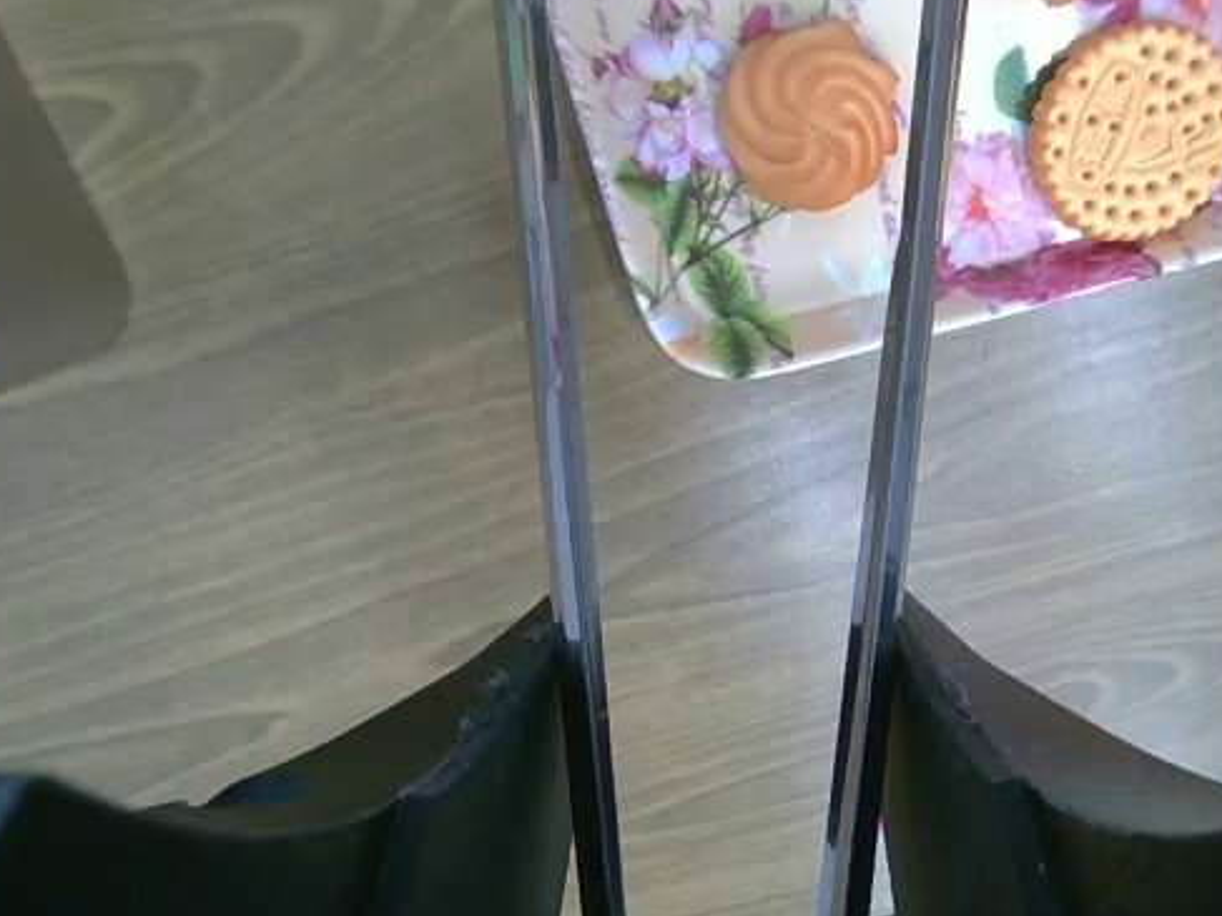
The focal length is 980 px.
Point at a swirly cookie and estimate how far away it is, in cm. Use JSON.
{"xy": [806, 114], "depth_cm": 22.0}
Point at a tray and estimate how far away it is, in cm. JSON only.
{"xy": [731, 357], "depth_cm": 24.4}
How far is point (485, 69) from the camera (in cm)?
23.2
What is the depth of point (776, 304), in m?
0.250
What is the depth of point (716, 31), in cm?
22.6
